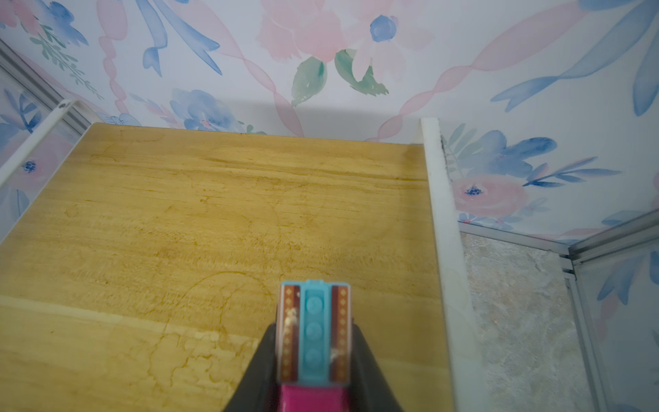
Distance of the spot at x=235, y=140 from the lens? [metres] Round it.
roughly 0.19 m

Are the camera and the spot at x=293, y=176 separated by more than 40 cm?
no

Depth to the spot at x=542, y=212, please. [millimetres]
roughly 440 mm

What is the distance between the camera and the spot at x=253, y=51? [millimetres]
roughly 340 mm

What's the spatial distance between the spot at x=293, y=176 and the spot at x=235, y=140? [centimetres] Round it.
roughly 6 cm

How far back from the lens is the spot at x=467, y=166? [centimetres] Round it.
roughly 40 cm

